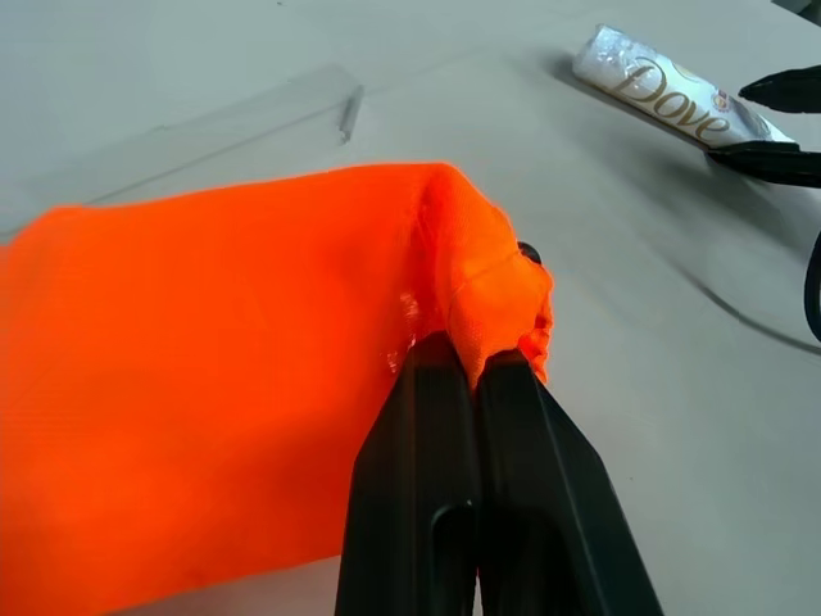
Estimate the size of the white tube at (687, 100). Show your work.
Physical span ≈ 12.3 cm
Edge pixels: (585, 47), (759, 139)
Span in pixels = √((759 - 585)² + (139 - 47)²) = 197 px
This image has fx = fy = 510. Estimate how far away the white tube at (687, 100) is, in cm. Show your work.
Depth = focal length × physical span / span in pixels = 510 × 12.3 / 197 = 31.8 cm
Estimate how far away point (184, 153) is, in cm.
23.1
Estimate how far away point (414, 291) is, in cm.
10.2
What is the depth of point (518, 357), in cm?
7.3
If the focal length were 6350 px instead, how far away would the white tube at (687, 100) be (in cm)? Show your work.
Depth = focal length × physical span / span in pixels = 6350 × 12.3 / 197 = 396.5 cm
